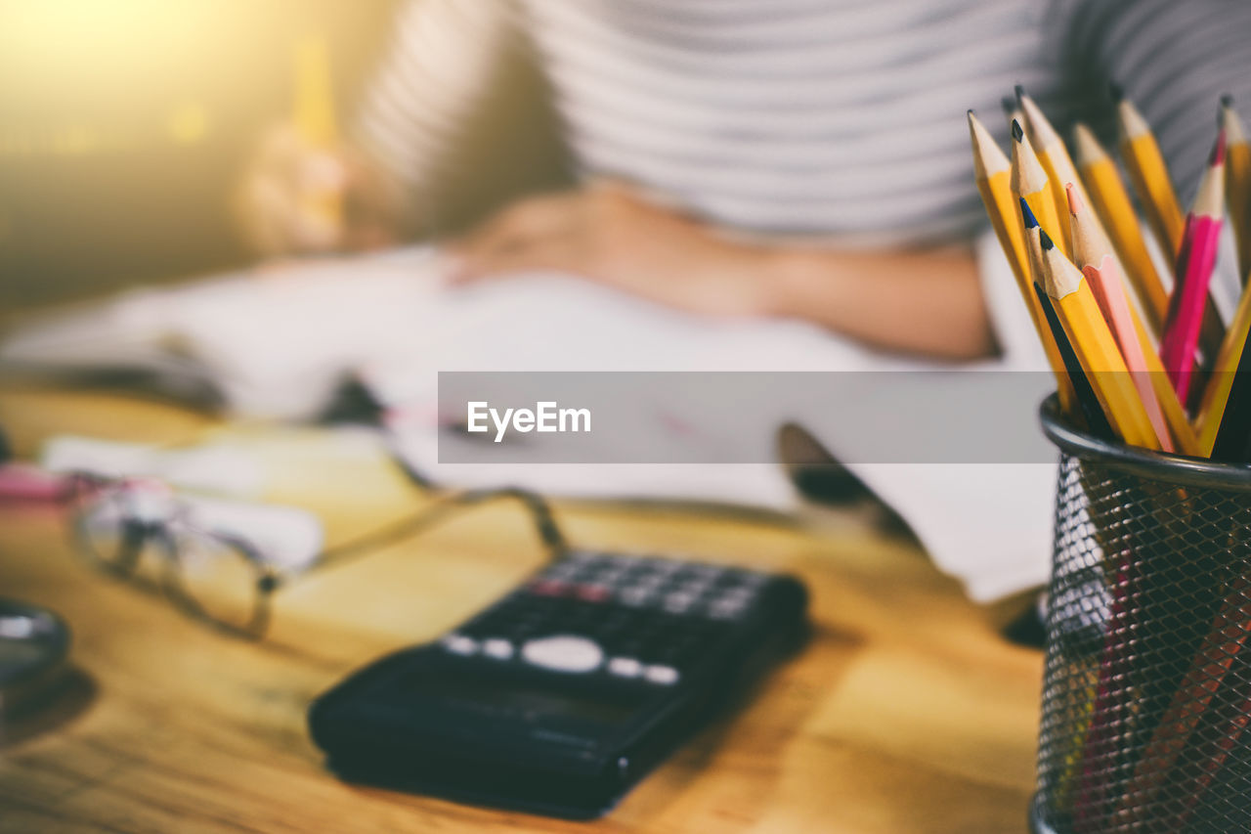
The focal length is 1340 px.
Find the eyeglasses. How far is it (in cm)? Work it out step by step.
Location: (224, 555)
Endpoints: (78, 551), (566, 544)
Apparent size = sqrt((566 - 78)^2 + (551 - 544)^2) = 488 px
True size: about 17.9 cm
Distance = focal length * true size / apparent size = 1340 * 17.9 / 488 = 49.2 cm
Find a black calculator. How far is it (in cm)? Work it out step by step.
Location: (564, 682)
Endpoints: (328, 762), (804, 603)
Apparent size = sqrt((804 - 328)^2 + (762 - 603)^2) = 502 px
True size: about 14.2 cm
Distance = focal length * true size / apparent size = 1340 * 14.2 / 502 = 37.9 cm
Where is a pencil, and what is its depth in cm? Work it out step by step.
Location: (1013, 241)
Endpoints: (970, 110), (1068, 409)
Apparent size = sqrt((1068 - 970)^2 + (409 - 110)^2) = 315 px
True size: about 7.5 cm
Distance = focal length * true size / apparent size = 1340 * 7.5 / 315 = 31.9 cm
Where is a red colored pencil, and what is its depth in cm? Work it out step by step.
Location: (1195, 276)
Endpoints: (1178, 396), (1223, 130)
Apparent size = sqrt((1223 - 1178)^2 + (396 - 130)^2) = 270 px
True size: about 6.5 cm
Distance = focal length * true size / apparent size = 1340 * 6.5 / 270 = 32.3 cm
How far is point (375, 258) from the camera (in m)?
0.60
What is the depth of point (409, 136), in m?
0.60
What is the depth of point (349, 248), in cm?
60.7
